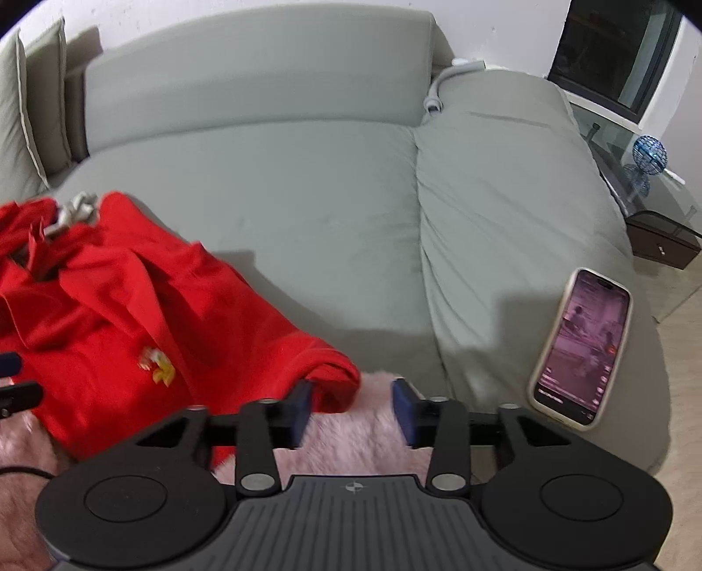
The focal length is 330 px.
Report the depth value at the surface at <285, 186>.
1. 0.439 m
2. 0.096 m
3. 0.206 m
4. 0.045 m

1.

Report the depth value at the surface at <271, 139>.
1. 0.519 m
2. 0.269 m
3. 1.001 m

1.

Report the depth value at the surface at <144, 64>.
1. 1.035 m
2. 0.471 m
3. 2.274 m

2.

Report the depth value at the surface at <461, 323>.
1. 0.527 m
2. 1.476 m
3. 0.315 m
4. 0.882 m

3.

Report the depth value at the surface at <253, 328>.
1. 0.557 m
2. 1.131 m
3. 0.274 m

3.

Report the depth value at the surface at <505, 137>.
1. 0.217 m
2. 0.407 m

2.

